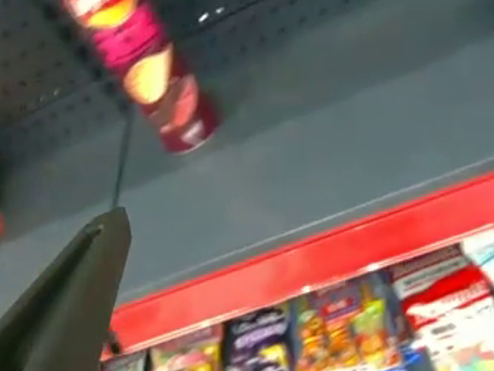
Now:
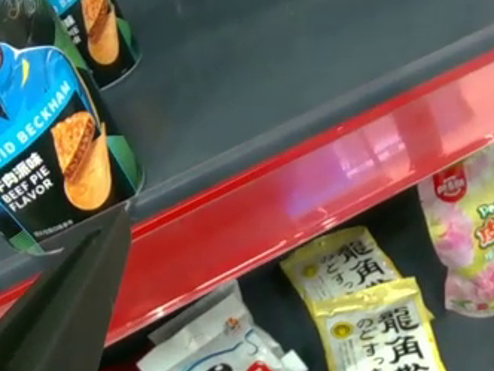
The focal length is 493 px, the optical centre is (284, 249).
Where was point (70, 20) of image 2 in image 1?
out of view
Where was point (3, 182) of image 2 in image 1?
out of view
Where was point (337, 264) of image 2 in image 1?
out of view
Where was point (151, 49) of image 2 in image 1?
out of view
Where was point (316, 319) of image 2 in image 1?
out of view
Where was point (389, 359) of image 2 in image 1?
out of view
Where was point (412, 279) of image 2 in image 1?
out of view
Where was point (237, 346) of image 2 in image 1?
out of view
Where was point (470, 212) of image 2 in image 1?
out of view
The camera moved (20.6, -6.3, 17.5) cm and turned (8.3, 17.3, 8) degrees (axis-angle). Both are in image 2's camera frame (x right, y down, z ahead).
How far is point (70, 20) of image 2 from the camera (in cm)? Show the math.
Same point in image 1: out of view, so can't triangulate
Estimated depth ≈ 26.0 cm
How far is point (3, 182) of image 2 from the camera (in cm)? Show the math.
Same point in image 1: out of view, so can't triangulate
Estimated depth ≈ 17.2 cm
